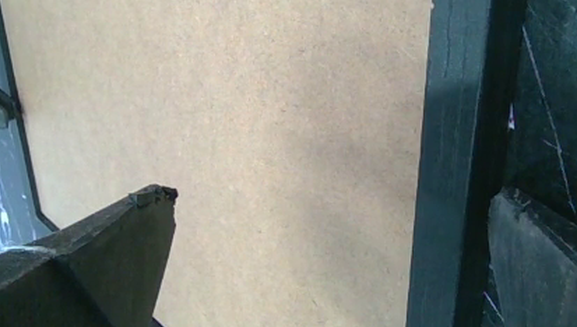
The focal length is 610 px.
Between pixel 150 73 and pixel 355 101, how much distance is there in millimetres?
116

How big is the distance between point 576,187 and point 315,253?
94mm

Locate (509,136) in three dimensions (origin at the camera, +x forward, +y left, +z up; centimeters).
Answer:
(14.1, -5.3, 0.6)

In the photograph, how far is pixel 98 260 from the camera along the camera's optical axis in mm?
111

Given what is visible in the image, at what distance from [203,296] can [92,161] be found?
0.341 feet

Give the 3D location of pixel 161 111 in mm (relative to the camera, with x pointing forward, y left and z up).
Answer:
(257, 52, 22)

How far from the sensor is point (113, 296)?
0.12m

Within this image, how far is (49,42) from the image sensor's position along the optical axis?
1.090ft

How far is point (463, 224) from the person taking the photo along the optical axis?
0.487 ft

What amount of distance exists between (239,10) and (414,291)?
103 millimetres

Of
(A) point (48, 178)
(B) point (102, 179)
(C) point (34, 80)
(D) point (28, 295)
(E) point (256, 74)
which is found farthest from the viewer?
(A) point (48, 178)

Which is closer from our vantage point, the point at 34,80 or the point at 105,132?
the point at 105,132

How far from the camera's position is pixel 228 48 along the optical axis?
0.21 metres

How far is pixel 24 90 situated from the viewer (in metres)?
0.39

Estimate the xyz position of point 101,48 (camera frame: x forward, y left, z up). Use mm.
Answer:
(284, 84, 53)

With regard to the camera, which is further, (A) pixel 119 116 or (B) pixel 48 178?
(B) pixel 48 178

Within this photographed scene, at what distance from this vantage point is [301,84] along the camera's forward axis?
7.21 inches

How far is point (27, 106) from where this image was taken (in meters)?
0.39

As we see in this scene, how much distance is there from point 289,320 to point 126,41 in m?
0.13

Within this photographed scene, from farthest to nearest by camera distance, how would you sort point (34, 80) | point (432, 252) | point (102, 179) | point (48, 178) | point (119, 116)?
point (48, 178), point (34, 80), point (102, 179), point (119, 116), point (432, 252)

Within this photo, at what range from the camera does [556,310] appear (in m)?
0.10

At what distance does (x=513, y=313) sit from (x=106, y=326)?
0.08 metres

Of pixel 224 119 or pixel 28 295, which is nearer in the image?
pixel 28 295
